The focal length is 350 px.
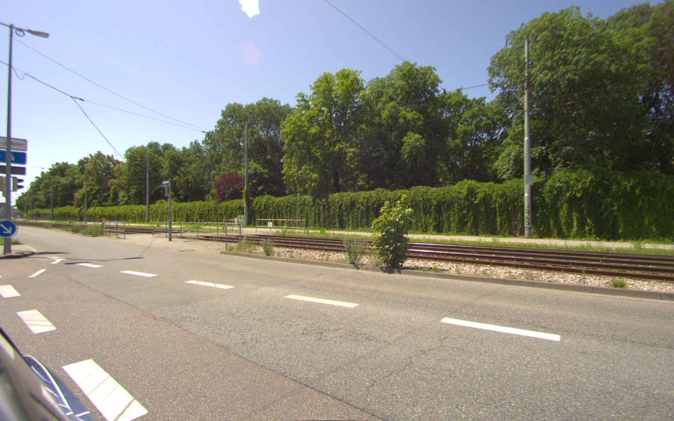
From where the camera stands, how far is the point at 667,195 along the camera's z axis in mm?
15622

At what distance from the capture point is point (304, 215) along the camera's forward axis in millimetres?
30524

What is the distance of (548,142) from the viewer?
2092 cm

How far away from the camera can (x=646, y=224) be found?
16.1 metres

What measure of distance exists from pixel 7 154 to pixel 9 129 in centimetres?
226

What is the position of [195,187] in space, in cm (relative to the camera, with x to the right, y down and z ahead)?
(-2156, -339, 5551)

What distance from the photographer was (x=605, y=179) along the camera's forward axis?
16.9 meters

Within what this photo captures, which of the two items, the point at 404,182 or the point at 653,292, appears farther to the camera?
the point at 404,182

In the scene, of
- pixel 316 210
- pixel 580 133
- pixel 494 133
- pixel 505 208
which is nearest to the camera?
pixel 580 133

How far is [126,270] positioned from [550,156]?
2205 cm

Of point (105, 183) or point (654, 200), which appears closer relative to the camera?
point (654, 200)

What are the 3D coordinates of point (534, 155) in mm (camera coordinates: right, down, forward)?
(11869, -3073, 20472)

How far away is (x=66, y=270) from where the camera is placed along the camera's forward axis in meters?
9.71

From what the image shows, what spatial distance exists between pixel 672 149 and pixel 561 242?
10.5m

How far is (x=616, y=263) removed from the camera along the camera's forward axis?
10.8 m

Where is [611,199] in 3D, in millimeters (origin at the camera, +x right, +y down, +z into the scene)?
(13350, -470, 16703)

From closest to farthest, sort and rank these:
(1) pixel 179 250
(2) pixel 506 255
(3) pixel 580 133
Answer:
1. (2) pixel 506 255
2. (1) pixel 179 250
3. (3) pixel 580 133

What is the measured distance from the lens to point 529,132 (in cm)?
2264

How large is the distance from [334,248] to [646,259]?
1134cm

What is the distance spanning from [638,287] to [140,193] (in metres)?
69.5

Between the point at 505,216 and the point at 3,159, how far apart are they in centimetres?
2449

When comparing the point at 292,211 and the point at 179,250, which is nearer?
the point at 179,250

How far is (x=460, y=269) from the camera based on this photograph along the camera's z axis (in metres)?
8.71
